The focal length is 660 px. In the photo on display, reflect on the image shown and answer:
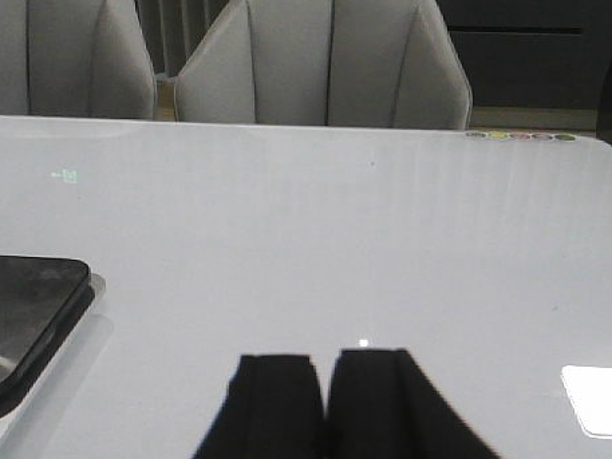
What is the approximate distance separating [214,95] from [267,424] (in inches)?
40.92

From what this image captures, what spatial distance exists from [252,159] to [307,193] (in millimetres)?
116

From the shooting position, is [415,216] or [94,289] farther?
[415,216]

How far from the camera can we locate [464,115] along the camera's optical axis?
100.3cm

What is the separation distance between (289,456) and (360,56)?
42.53 inches

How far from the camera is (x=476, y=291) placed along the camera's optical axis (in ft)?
1.65

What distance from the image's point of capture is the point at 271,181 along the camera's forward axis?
69.8cm

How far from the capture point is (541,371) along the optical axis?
419 mm

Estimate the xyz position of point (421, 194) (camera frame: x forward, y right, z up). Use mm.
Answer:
(670, 117, 36)

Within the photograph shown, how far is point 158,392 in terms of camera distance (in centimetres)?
39.3

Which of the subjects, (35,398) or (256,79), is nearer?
(35,398)

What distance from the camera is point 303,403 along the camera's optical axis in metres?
0.11

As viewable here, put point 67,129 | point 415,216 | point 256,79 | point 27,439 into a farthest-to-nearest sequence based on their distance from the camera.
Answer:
point 256,79
point 67,129
point 415,216
point 27,439

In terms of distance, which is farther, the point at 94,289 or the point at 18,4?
the point at 18,4

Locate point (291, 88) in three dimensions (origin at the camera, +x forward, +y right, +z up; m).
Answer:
(1.144, -0.026, 0.245)

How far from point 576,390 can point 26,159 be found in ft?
2.00

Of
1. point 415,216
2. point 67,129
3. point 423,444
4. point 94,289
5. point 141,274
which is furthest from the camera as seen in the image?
point 67,129

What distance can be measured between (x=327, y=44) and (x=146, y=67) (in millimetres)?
310

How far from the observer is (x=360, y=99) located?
1.13m

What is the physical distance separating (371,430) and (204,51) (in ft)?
3.46

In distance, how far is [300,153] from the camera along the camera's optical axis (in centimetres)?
77.7

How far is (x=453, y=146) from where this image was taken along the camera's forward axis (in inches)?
31.54

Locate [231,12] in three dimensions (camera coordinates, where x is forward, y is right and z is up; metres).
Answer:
(1.114, -0.127, 0.367)
